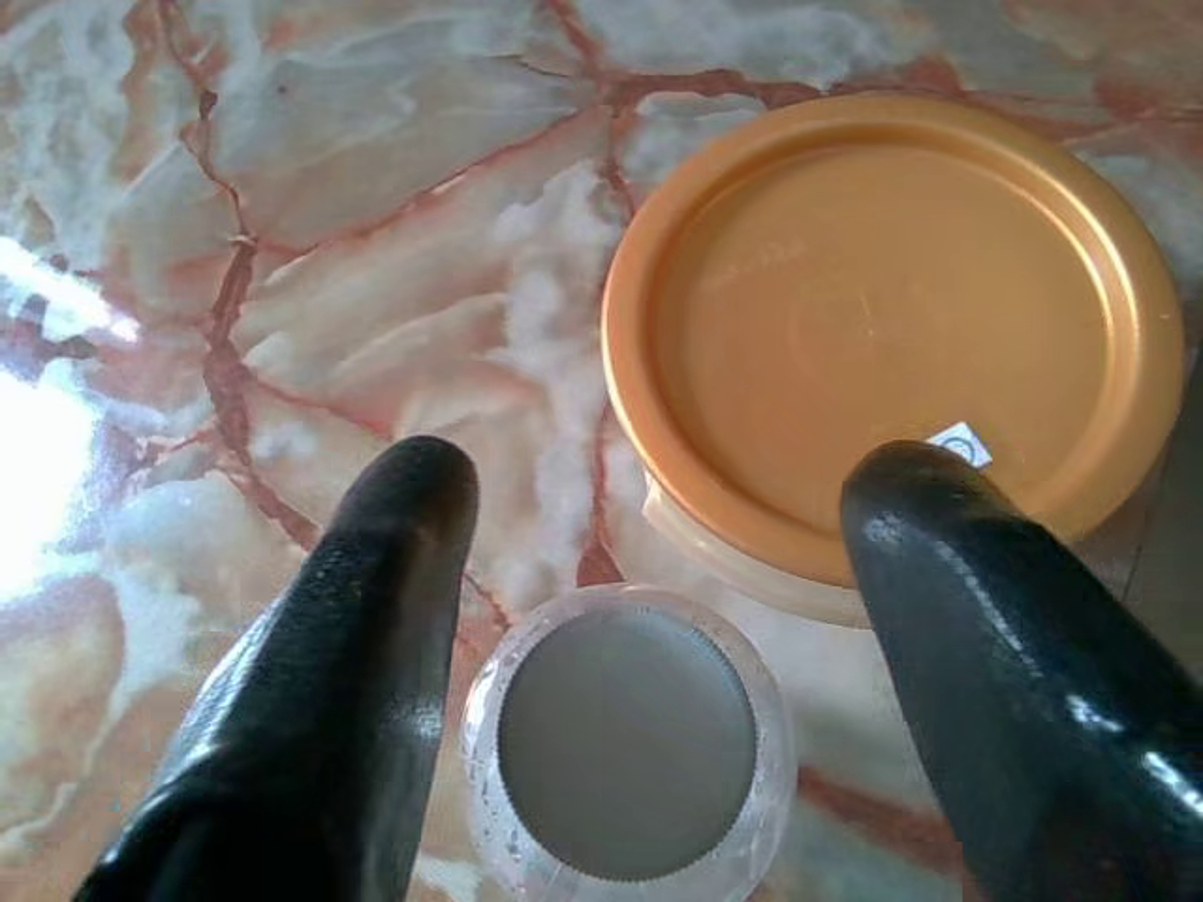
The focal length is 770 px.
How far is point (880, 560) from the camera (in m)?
0.09
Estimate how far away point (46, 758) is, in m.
0.23
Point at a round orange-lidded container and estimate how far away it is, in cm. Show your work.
Pixel: (905, 322)
Opposite edges: (629, 436), (1153, 238)
Apparent size = sqrt((1153 - 629)^2 + (436 - 238)^2) = 560 px
True size: about 12.5 cm
Distance from the camera = focal length * true size / apparent size = 770 * 12.5 / 560 = 17.2 cm
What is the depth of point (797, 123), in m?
0.20
